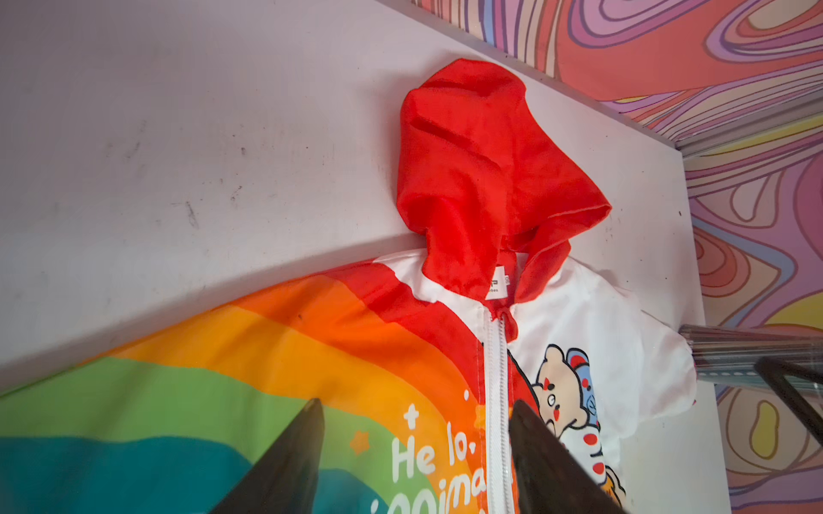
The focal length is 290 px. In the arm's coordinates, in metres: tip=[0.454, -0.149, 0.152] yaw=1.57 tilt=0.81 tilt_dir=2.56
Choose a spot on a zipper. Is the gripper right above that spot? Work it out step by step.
Zipper: pixel (498, 450)
Where the gripper would land: (322, 359)
Offset right in the image ≈ 0.172 m
Offset up in the image ≈ -0.093 m
Image right, in the arm's axes = (cos(yaw), sin(yaw)) = (cos(1.57), sin(1.57)) = (0.001, 1.000)
Image up, in the arm's axes = (-sin(yaw), cos(yaw)) = (-1.000, 0.001)
Move = offset right × image right + offset up × image up = 0.172 × (0.001, 1.000) + (-0.093) × (-1.000, 0.001) = (0.093, 0.172) m
New position = tip + move = (0.454, -0.149) + (0.093, 0.172) = (0.547, 0.023) m
Length of the move = √(0.093² + 0.172²) = 0.196 m
Lined up (within 0.02 m)? 0.196 ≥ 0.02, so no
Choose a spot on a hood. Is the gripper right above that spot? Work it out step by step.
Hood: pixel (493, 191)
Where the gripper would land: (322, 359)
Offset right in the image ≈ 0.120 m
Offset up in the image ≈ 0.122 m
Image right, in the arm's axes = (cos(yaw), sin(yaw)) = (cos(1.57), sin(1.57)) = (0.001, 1.000)
Image up, in the arm's axes = (-sin(yaw), cos(yaw)) = (-1.000, 0.001)
Move = offset right × image right + offset up × image up = 0.120 × (0.001, 1.000) + 0.122 × (-1.000, 0.001) = (-0.122, 0.120) m
New position = tip + move = (0.454, -0.149) + (-0.122, 0.120) = (0.332, -0.029) m
Length of the move = √((-0.122)² + 0.120²) = 0.171 m
Lined up (within 0.02 m)? 0.171 ≥ 0.02, so no
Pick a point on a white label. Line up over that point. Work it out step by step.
White label: pixel (498, 291)
Where the gripper would land: (322, 359)
Offset right in the image ≈ 0.173 m
Offset up in the image ≈ 0.049 m
Image right, in the arm's axes = (cos(yaw), sin(yaw)) = (cos(1.57), sin(1.57)) = (0.001, 1.000)
Image up, in the arm's axes = (-sin(yaw), cos(yaw)) = (-1.000, 0.001)
Move = offset right × image right + offset up × image up = 0.173 × (0.001, 1.000) + 0.049 × (-1.000, 0.001) = (-0.049, 0.173) m
New position = tip + move = (0.454, -0.149) + (-0.049, 0.173) = (0.405, 0.024) m
Length of the move = √((-0.049)² + 0.173²) = 0.180 m
Lined up before the move (within 0.02 m)? 0.180 ≥ 0.02, so no
